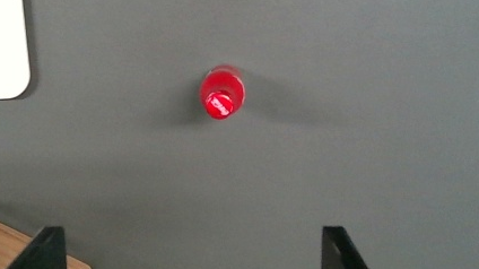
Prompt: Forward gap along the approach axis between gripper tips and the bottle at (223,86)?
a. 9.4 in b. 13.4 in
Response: b.

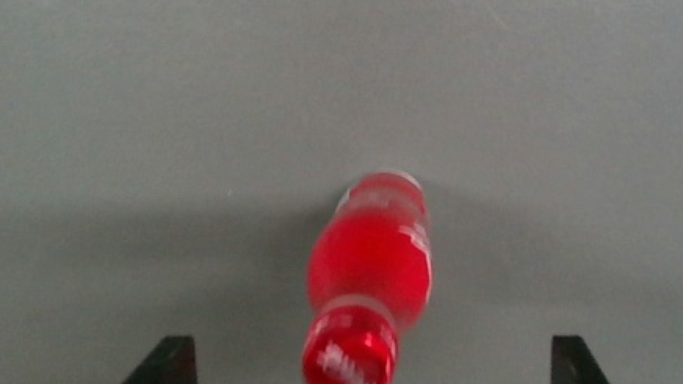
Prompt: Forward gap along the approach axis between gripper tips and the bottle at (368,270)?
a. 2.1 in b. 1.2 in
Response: a.

